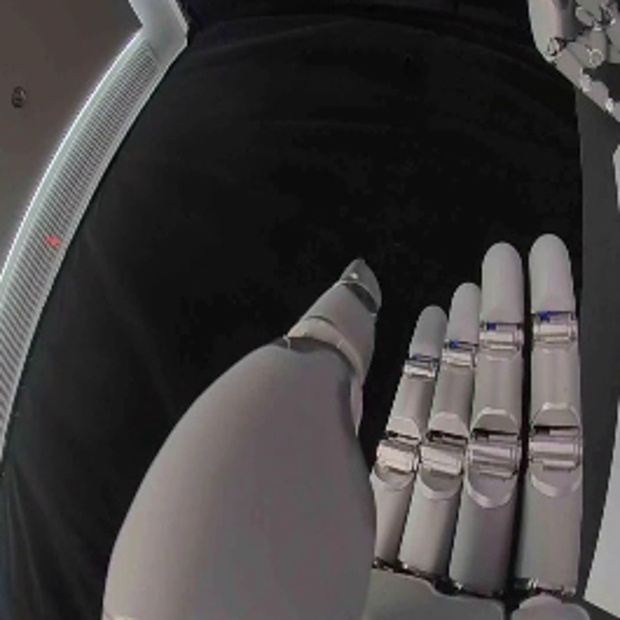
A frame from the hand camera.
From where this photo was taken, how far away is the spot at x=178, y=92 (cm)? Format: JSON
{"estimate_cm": 121.9}

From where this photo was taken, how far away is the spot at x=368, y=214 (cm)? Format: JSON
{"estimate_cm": 69.9}

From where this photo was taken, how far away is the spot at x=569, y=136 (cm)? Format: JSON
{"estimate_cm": 64.2}

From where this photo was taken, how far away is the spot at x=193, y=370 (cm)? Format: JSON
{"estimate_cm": 67.7}

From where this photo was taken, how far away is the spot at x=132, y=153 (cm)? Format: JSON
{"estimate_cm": 113.8}

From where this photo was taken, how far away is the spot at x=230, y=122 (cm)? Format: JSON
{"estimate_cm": 98.4}

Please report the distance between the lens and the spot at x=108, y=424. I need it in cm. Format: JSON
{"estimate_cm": 69.7}

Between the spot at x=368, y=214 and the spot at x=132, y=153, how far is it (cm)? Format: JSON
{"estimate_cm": 100.8}

